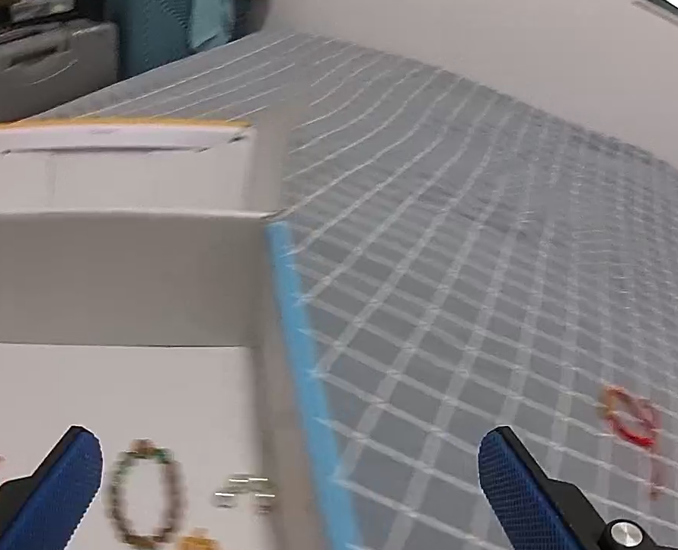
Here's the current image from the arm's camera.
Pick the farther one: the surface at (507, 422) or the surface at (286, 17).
surface at (286, 17)

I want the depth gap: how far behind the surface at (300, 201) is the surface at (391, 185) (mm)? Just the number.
100

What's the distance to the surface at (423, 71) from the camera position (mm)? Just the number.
1093

